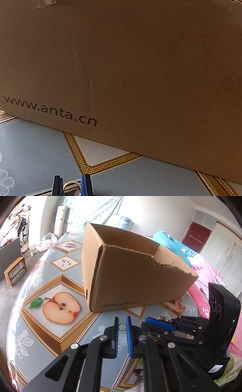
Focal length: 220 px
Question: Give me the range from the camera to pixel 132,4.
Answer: Around 7.9 centimetres

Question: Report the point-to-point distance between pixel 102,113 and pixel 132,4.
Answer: Around 6.8 centimetres

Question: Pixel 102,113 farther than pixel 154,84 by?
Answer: Around 2.5 centimetres

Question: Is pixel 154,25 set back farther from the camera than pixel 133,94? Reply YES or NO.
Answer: NO

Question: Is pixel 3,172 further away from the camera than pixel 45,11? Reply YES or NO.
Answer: YES

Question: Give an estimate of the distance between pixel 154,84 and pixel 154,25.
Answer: Around 3.0 centimetres

